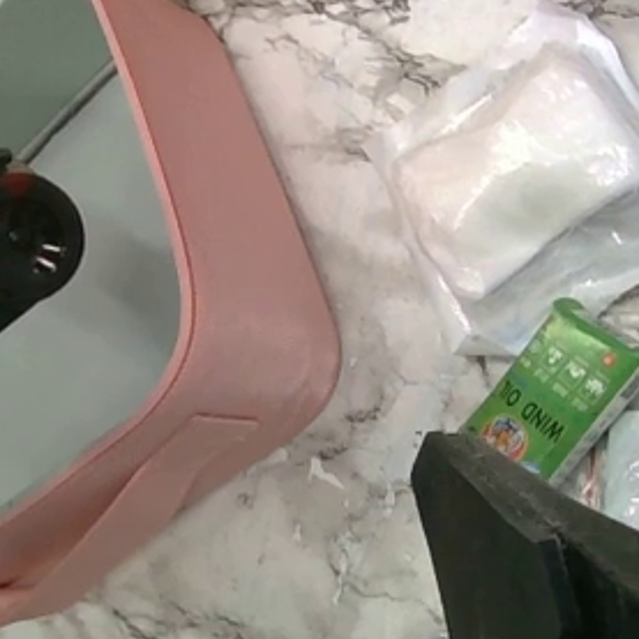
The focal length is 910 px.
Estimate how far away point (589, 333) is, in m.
0.28
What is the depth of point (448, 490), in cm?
13.1
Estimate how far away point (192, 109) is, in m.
0.35
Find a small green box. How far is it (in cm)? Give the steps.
Pixel: (557, 386)
Edge pixels: (518, 360), (608, 428)
Apparent span = √((608 - 518)² + (428 - 360)²) = 113 px
Actual span ≈ 3.3 cm
Distance from the camera = focal length × actual span / apparent span = 910 × 3.3 / 113 = 26.6 cm
